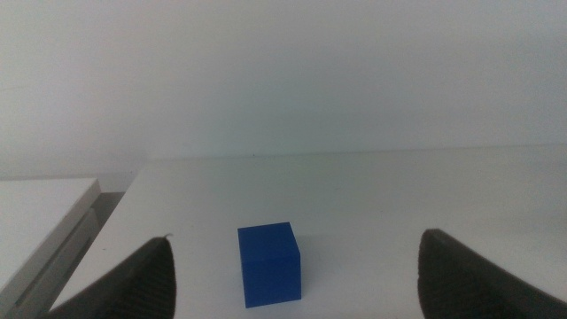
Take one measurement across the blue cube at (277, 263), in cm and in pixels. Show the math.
True size ≈ 4.8 cm
Endpoints: (241, 267), (299, 261)
Size in the image = √((299 − 241)² + (267 − 261)²) = 58 px
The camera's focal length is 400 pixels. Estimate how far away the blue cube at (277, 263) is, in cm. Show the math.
Depth = focal length × true size ÷ size in the image = 400 × 4.8 ÷ 58 = 33.1 cm
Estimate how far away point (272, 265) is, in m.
0.329
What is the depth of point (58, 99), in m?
0.586
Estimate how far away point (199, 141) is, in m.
0.623
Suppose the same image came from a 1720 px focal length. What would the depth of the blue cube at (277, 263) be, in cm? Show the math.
Depth = focal length × true size ÷ size in the image = 1720 × 4.8 ÷ 58 = 142.3 cm
